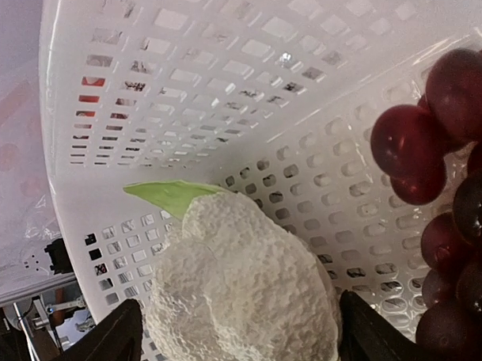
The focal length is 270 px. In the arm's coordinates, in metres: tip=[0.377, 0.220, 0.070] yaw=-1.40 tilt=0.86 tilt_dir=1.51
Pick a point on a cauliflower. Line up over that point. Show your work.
Cauliflower: pixel (241, 290)
Where the gripper would land: (237, 313)
Gap right in the image ≈ 0.004 m
Gap up in the image ≈ 0.016 m
Image right, in the arm's axes = (cos(yaw), sin(yaw)) = (cos(-1.40), sin(-1.40)) = (0.170, -0.985)
Image up, in the arm's axes = (-sin(yaw), cos(yaw)) = (0.985, 0.170)
Move = gap right · image right + gap up · image up = 0.004 · (0.170, -0.985) + 0.016 · (0.985, 0.170) = (0.016, -0.001) m
Target = tip + move = (0.377, 0.220) + (0.016, -0.001) = (0.393, 0.219) m
Length of the move = √(0.016² + (-0.001)²) = 0.016 m
Lined up before moving (within 0.02 m)? 0.016 < 0.02, so yes
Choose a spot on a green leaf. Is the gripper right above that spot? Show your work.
Green leaf: pixel (166, 195)
Where the gripper would land: (237, 313)
Gap right in the image ≈ -0.062 m
Gap up in the image ≈ 0.029 m
Image right, in the arm's axes = (cos(yaw), sin(yaw)) = (cos(-1.40), sin(-1.40)) = (0.170, -0.985)
Image up, in the arm's axes = (-sin(yaw), cos(yaw)) = (0.985, 0.170)
Move = gap right · image right + gap up · image up = -0.062 · (0.170, -0.985) + 0.029 · (0.985, 0.170) = (0.018, 0.066) m
Target = tip + move = (0.377, 0.220) + (0.018, 0.066) = (0.395, 0.286) m
Length of the move = √(0.018² + 0.066²) = 0.068 m
Lined up (within 0.02 m)? 0.068 ≥ 0.02, so no
